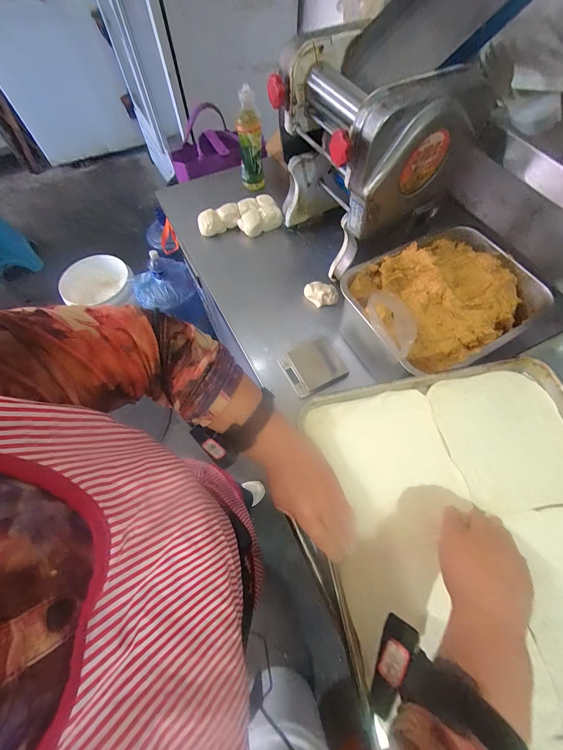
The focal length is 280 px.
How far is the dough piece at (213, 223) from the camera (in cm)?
77.4
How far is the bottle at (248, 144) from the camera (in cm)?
79.7
